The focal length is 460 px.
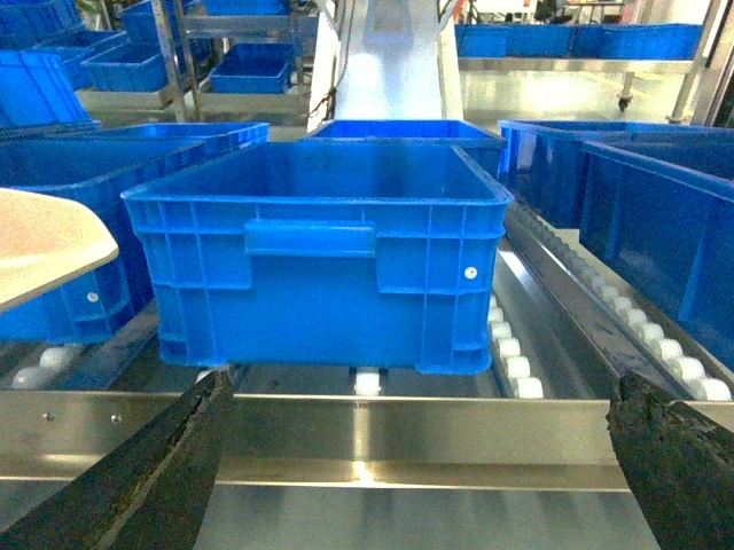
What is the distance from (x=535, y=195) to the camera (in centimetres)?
92.3

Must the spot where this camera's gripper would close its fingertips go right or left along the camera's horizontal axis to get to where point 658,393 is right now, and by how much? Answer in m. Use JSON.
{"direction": "right", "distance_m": 0.047}

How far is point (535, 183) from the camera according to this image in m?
0.92

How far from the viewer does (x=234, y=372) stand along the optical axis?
1.465 ft

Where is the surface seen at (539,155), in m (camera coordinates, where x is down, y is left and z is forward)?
(-0.254, -0.319, 0.889)

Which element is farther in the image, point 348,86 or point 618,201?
point 348,86

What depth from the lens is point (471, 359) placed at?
421 mm

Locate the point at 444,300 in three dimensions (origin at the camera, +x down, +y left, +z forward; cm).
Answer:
(1.3, -5.9, 39.4)

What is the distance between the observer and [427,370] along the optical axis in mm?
420

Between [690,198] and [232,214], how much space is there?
46.9cm

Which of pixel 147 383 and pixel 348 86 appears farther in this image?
pixel 348 86

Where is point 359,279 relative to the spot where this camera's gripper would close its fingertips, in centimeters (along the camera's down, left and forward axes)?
(-2.9, 2.2, 28.8)

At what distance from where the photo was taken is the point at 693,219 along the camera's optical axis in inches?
19.18

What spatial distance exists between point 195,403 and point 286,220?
289 mm

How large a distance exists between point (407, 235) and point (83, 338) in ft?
1.16

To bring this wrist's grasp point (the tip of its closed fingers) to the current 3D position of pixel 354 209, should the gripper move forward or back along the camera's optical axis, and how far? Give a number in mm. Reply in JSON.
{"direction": "forward", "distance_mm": 260}

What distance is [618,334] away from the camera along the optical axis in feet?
1.55

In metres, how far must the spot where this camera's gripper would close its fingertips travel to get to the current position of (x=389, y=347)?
0.32

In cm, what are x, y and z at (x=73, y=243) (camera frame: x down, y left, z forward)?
(-2.6, 18.2, 27.7)

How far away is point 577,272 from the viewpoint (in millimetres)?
706

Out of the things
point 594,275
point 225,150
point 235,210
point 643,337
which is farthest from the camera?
point 225,150

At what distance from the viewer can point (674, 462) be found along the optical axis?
79 millimetres

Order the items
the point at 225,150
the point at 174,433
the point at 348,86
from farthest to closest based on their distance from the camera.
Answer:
the point at 348,86
the point at 225,150
the point at 174,433

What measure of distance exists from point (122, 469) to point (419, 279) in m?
0.33

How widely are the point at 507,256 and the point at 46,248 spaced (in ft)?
2.06

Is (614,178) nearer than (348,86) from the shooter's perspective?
Yes
